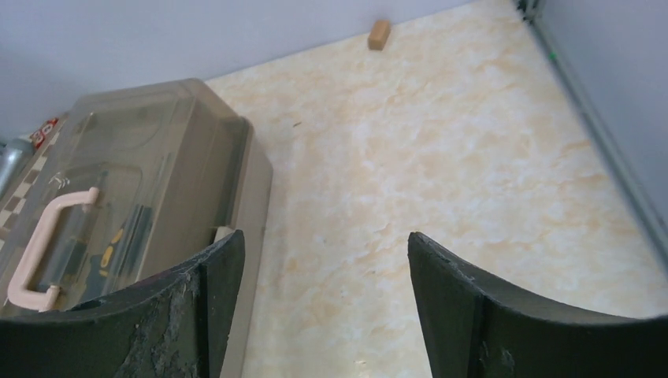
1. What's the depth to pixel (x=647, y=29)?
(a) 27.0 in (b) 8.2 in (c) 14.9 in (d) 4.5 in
(c) 14.9 in
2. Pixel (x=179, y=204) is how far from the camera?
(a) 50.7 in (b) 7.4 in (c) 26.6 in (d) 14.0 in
(d) 14.0 in
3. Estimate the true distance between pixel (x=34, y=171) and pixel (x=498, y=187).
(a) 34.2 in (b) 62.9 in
(a) 34.2 in
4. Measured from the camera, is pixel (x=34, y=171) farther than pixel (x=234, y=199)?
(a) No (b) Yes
(b) Yes
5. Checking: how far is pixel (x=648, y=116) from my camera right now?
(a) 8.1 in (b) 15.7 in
(b) 15.7 in
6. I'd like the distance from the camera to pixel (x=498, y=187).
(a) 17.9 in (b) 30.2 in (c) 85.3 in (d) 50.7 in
(a) 17.9 in
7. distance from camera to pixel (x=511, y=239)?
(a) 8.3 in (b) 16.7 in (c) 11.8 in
(b) 16.7 in
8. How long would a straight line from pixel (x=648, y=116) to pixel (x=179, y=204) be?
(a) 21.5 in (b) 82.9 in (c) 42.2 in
(a) 21.5 in
